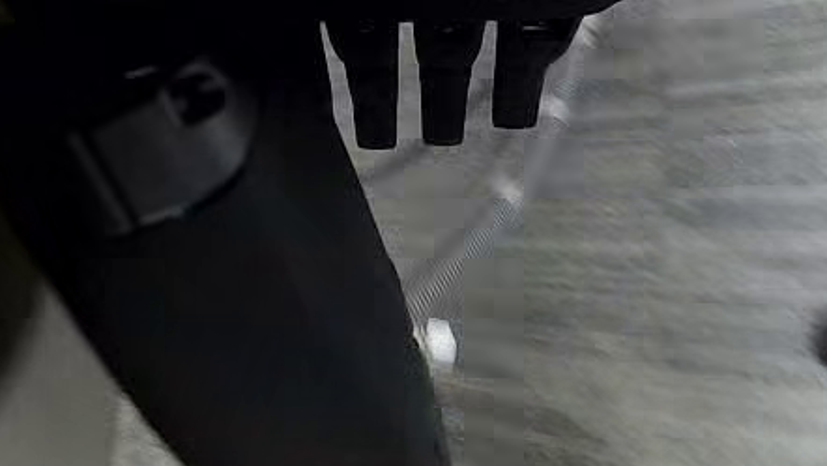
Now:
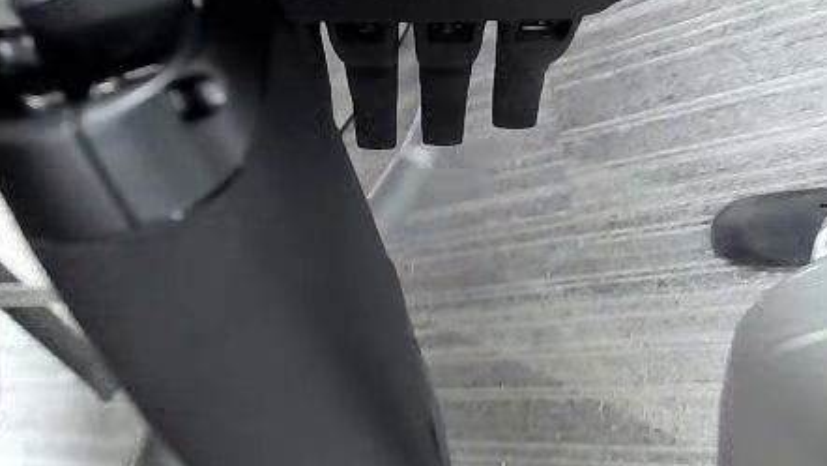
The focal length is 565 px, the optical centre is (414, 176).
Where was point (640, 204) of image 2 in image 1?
[738, 286]
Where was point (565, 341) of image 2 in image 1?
[623, 405]
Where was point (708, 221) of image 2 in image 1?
[813, 322]
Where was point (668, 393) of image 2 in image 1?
out of view
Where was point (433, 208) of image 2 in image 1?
[509, 236]
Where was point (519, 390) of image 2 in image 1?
[559, 440]
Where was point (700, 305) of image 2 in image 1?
[783, 407]
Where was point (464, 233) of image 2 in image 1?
[538, 268]
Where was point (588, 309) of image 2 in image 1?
[656, 380]
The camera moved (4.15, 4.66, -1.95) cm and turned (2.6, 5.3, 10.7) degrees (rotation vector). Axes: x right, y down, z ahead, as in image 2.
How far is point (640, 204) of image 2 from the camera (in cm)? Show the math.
Match in image 1: (738, 286)
Lens distortion: small
Corrected for the turn = (738, 286) rotated by (-2.6, -5.3, -10.7) degrees = (690, 252)
Parallax in x = 690 − 640 = 50 px
Pixels from centre = 690 − 414 = 276 px
Depth = (focal length × move right − pixels from centre × move ahead) ÷ parallax = (565 × 4.15 − 276 × (-1.95)) ÷ 50 = (2344.75 − (-538.2)) ÷ 50 = 2882.95 ÷ 50 = 57.7 cm
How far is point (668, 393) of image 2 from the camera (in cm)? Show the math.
Match in image 1: out of view, so can't triangulate
Depth ≈ 56.7 cm
